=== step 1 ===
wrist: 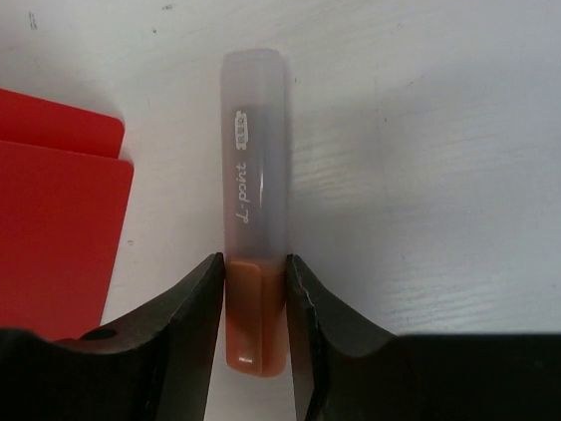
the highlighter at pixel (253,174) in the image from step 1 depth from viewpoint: 5.3 inches
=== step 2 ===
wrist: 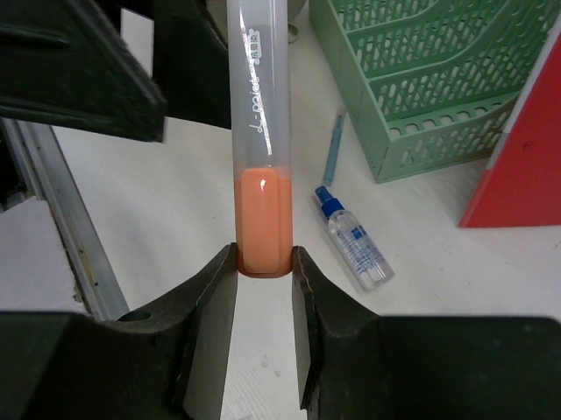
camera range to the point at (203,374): 3.0 inches
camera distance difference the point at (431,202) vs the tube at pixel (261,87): 10.7 inches
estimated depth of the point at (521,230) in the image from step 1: 5.2 inches
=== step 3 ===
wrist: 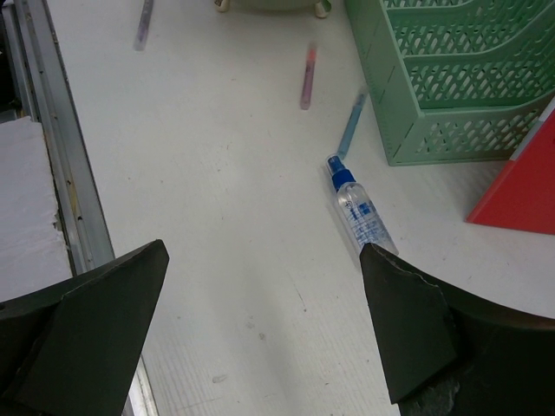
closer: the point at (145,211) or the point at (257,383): The point at (257,383)
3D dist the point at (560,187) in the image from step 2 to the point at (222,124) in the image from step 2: 13.4 inches
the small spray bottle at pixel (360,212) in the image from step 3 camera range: 13.6 inches
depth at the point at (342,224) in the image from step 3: 14.6 inches
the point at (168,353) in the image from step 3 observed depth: 12.2 inches
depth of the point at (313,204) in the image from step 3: 15.0 inches
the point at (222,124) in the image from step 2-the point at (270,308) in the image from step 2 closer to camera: The point at (222,124) in the image from step 2
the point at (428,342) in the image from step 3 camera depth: 3.4 inches
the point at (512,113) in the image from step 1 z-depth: 5.0 inches
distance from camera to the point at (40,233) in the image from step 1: 5.2 inches
